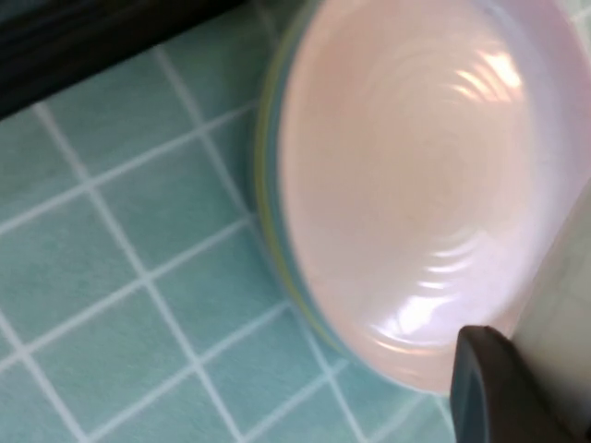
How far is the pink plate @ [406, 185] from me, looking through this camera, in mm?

275 millimeters

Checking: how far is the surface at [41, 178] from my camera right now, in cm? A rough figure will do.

22 centimeters

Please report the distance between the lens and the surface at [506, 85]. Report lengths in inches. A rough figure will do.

12 inches

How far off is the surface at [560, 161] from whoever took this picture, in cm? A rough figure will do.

31 centimeters

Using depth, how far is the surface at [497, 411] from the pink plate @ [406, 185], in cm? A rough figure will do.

20 centimeters

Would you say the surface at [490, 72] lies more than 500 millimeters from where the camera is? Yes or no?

No

